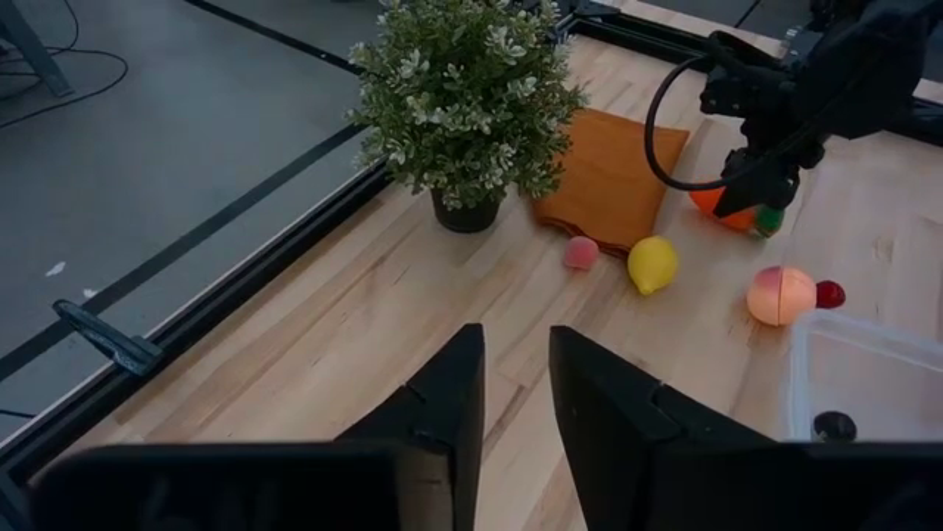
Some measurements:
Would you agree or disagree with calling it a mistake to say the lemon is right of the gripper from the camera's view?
disagree
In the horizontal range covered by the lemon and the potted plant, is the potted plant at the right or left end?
left
